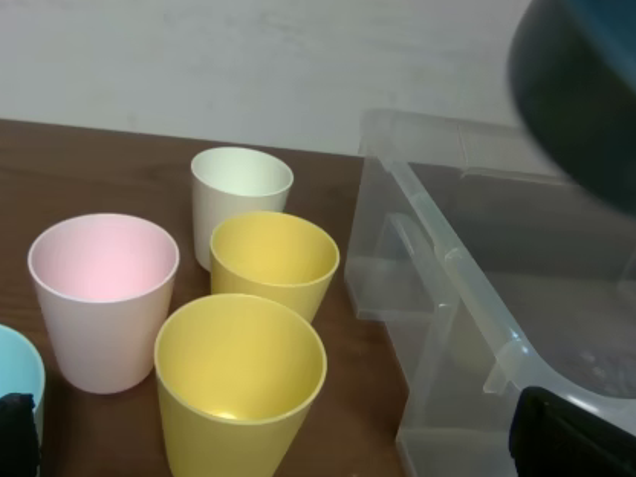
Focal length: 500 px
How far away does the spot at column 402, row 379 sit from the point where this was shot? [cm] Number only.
33.7

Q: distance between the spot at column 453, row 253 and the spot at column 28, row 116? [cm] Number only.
51.8

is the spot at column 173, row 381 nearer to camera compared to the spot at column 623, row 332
yep

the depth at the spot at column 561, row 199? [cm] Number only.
44.1

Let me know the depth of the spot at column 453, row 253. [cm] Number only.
22.3

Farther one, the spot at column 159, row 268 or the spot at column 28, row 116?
spot at column 28, row 116

